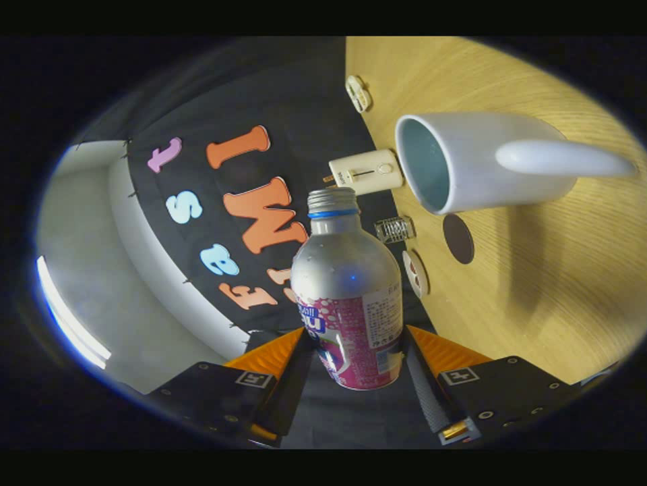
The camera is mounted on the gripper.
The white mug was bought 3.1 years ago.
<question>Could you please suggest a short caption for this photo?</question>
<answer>Robot gripper holding a metal bottle</answer>
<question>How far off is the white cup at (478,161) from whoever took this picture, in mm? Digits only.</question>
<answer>82</answer>
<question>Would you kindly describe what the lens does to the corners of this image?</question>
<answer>They are dark, with a rounded fisheye edge</answer>
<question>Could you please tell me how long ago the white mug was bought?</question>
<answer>3.1 years ago</answer>
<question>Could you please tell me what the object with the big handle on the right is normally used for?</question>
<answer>Holding drinks</answer>
